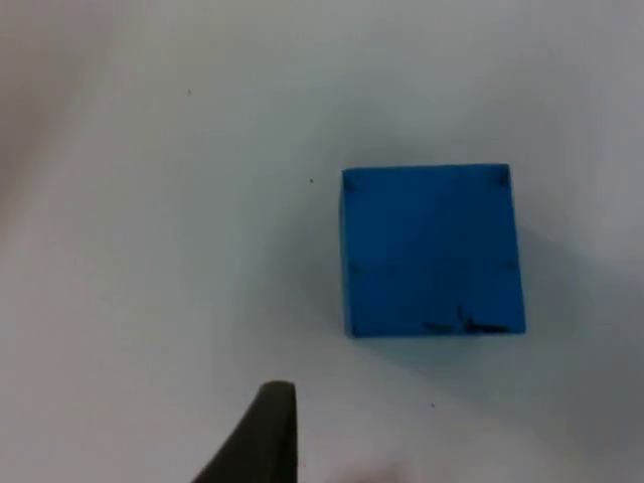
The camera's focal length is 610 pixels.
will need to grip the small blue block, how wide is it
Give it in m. It measures about 0.050 m.
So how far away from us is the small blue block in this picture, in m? The small blue block sits about 0.178 m away.
